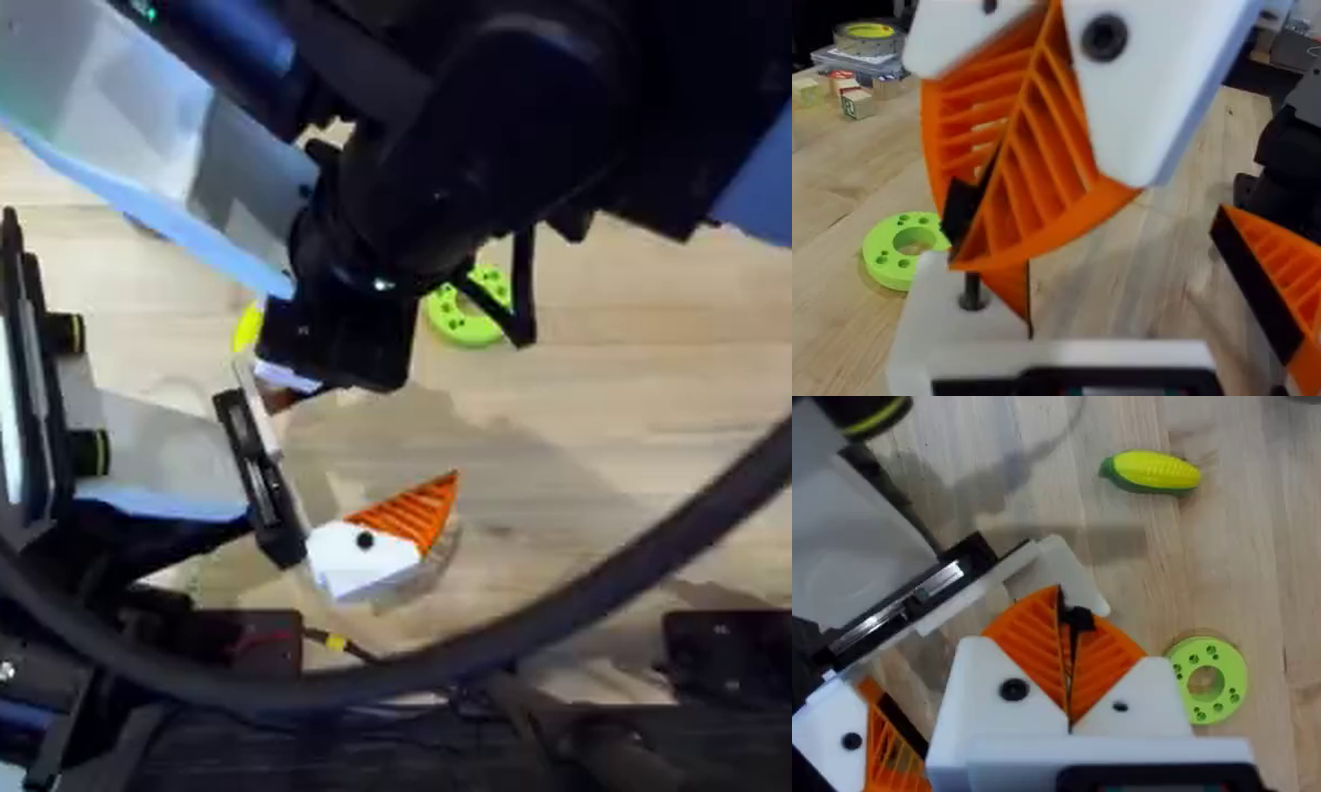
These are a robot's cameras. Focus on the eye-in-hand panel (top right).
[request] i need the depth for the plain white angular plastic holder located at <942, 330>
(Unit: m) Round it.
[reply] 0.11 m.
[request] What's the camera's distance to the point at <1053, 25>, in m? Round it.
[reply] The camera is 0.12 m from the point at <1053, 25>.
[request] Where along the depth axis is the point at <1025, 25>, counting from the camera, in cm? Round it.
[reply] Somewhere near 13 cm.
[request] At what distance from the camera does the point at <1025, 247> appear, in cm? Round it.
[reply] About 13 cm from the camera.
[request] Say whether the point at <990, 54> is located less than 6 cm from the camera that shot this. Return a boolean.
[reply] False
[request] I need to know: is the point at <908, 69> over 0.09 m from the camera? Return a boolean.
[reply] True
